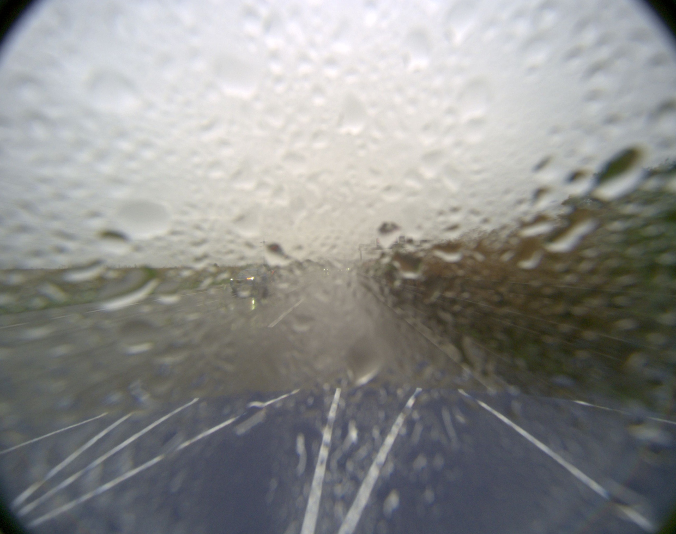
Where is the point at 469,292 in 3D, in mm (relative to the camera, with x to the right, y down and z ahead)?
(2769, 480, 5044)

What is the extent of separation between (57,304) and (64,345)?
11.2 m

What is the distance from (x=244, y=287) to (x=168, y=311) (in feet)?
24.4

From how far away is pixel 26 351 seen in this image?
5273mm

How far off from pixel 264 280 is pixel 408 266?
1271 centimetres

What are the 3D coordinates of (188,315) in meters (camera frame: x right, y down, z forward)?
(-5.59, 1.69, 8.80)

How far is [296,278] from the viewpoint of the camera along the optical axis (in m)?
31.5

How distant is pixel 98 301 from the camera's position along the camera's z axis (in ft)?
45.7

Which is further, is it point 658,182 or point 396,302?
point 658,182

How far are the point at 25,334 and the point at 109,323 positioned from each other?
1.77 metres

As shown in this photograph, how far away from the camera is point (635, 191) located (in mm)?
21122

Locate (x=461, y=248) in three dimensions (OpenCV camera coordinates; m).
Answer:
(3.68, -0.62, 7.17)

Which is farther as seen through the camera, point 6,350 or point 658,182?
point 658,182

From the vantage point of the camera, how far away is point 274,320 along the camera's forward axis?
7.60 metres

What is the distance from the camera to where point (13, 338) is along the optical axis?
6591mm

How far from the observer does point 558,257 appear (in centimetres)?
411

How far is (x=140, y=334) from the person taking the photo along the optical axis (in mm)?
6407

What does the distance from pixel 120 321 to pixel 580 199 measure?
134ft

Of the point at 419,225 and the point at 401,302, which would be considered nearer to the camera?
the point at 401,302

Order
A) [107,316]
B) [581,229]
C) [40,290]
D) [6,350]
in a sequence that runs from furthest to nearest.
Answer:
[40,290]
[107,316]
[6,350]
[581,229]

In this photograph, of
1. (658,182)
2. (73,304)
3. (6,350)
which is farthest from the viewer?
(658,182)

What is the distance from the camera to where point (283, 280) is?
22856 millimetres

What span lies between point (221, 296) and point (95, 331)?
8414mm
